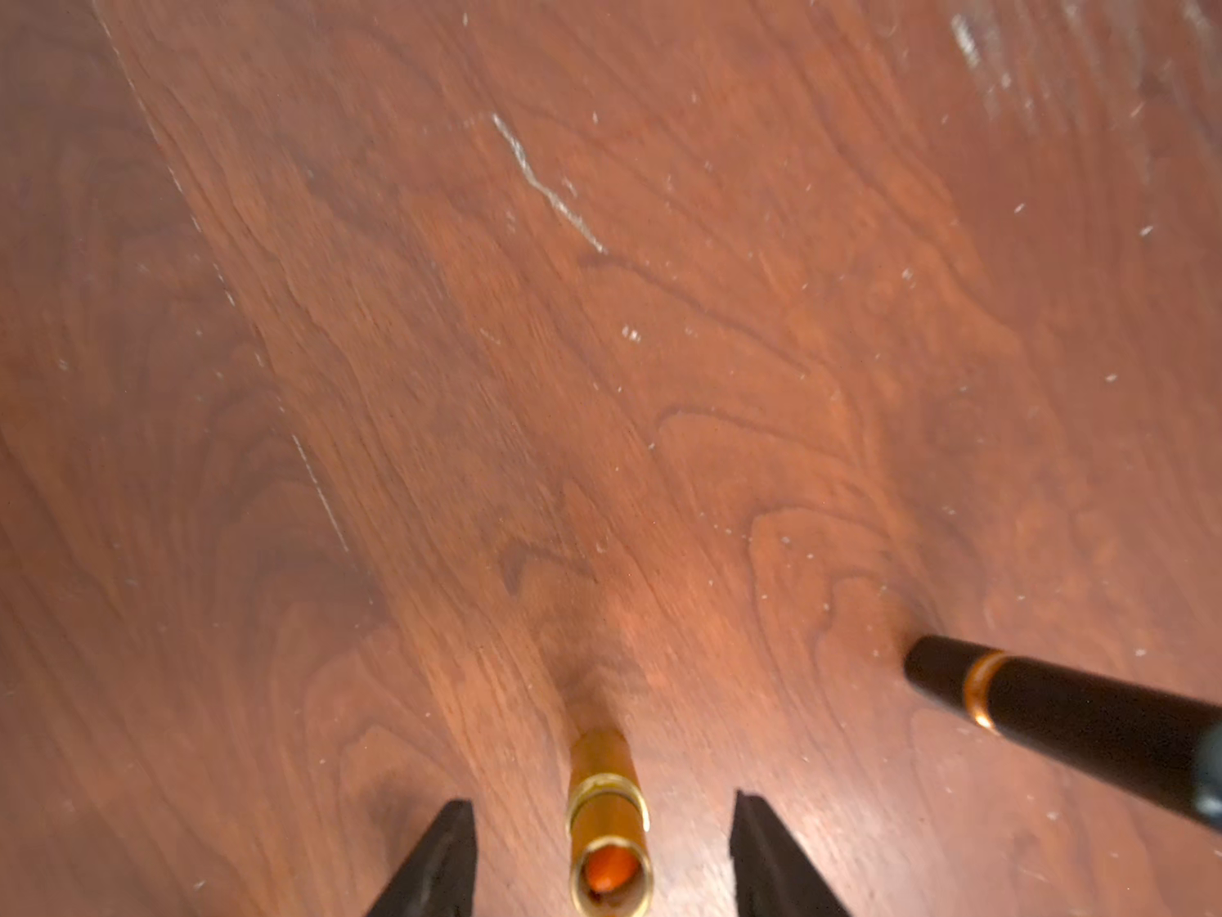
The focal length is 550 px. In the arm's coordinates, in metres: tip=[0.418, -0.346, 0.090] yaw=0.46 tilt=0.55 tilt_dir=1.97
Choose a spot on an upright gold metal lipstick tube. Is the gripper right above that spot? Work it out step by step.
Upright gold metal lipstick tube: at (607, 836)
Going straight down, the gripper lands at: (601, 704)
Gap right in the picture ≈ 0.000 m
Gap up in the picture ≈ -0.011 m
Picture right, in the arm's axes = (cos(yaw), sin(yaw)) = (cos(0.46), sin(0.46)) = (0.896, 0.444)
Picture up, in the arm's axes = (-sin(yaw), cos(yaw)) = (-0.444, 0.896)
Move = gap right × picture right + gap up × picture up = 0.000 × (0.896, 0.444) + (-0.011) × (-0.444, 0.896) = (0.005, -0.010) m
Target = tip + move = (0.418, -0.346) + (0.005, -0.010) = (0.423, -0.356) m
Length of the move = √(0.005² + (-0.010)²) = 0.011 m
Lined up (within 0.02 m)? 0.011 < 0.02, so yes
